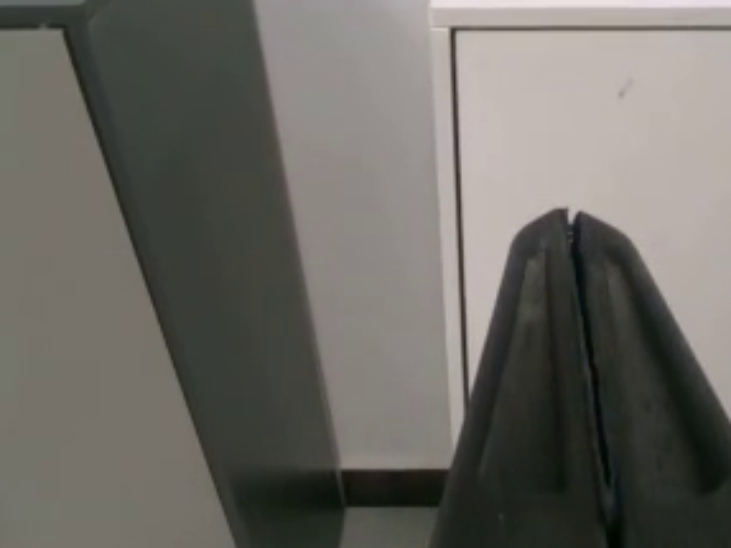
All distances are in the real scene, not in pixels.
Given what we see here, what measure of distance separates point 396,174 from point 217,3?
222mm

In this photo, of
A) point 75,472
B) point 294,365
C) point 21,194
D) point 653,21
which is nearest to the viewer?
point 653,21

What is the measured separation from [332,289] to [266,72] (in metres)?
0.227

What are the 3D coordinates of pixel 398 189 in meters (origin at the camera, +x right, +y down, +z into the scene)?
(0.032, -0.076, 0.755)

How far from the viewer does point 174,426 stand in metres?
0.582

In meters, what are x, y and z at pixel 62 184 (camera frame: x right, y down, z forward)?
(-0.155, -0.047, 0.468)

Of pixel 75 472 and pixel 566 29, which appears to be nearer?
pixel 566 29

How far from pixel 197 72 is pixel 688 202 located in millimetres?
317

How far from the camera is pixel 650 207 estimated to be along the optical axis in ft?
1.420

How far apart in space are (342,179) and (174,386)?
0.272 meters

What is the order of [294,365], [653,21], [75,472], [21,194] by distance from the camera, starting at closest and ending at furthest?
[653,21], [21,194], [75,472], [294,365]

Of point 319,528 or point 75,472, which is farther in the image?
point 319,528

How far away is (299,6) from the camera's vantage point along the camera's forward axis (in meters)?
0.666

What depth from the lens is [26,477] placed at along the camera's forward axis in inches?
24.92

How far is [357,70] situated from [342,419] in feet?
1.380

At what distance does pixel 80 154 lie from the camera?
1.493ft

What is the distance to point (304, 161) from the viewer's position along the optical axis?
751 mm

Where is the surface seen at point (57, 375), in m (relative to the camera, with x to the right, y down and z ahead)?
(-0.190, 0.064, 0.562)

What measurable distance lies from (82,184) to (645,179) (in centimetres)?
29.5

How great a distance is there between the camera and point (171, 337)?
0.533 metres

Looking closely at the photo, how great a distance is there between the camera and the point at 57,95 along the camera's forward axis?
435mm

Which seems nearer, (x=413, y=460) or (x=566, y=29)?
(x=566, y=29)

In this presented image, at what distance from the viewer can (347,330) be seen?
2.837 feet
